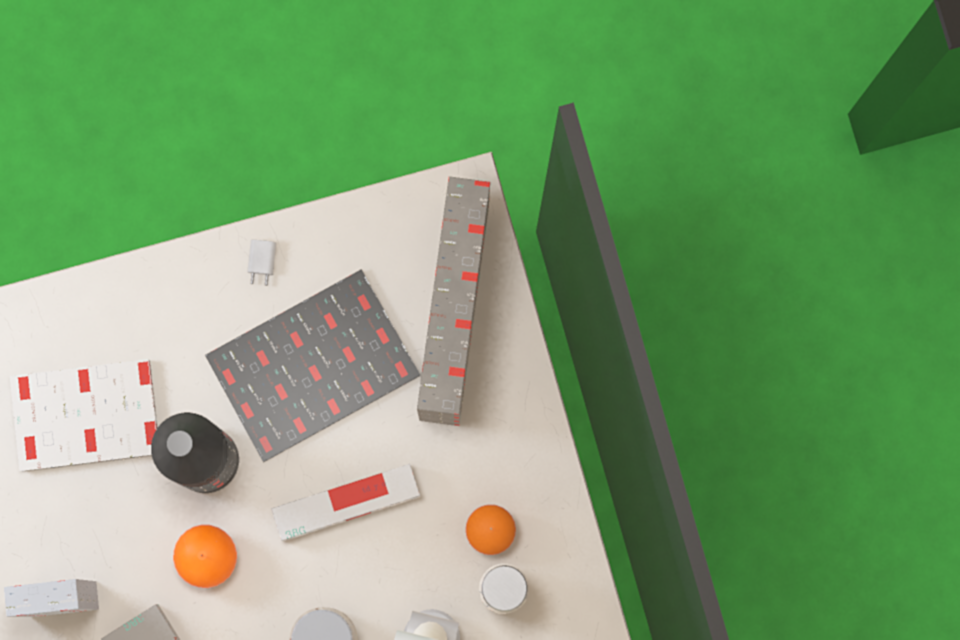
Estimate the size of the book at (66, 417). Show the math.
Actual span ≈ 18.3 cm
Opposite edges: (15, 424), (154, 406)
Span in the image = sqrt((154 - 15)^2 + (424 - 406)^2) = 140 px
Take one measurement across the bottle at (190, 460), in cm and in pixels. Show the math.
Actual span ≈ 8.5 cm
Opposite edges: (179, 484), (210, 421)
Span in the image = sqrt((210 - 179)^2 + (484 - 421)^2) = 70 px
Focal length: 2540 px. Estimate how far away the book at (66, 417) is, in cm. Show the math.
Depth = focal length * actual span / span in the image = 2540 * 18.3 / 140 = 332.0 cm
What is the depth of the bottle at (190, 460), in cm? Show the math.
Depth = focal length * actual span / span in the image = 2540 * 8.5 / 70 = 308.4 cm
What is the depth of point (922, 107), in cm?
398.6
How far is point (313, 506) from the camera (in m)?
3.29
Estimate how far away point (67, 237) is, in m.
4.30
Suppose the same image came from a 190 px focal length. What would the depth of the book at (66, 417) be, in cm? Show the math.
Depth = focal length * actual span / span in the image = 190 * 18.3 / 140 = 24.8 cm
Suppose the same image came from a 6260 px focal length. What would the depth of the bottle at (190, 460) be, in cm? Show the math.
Depth = focal length * actual span / span in the image = 6260 * 8.5 / 70 = 760.1 cm
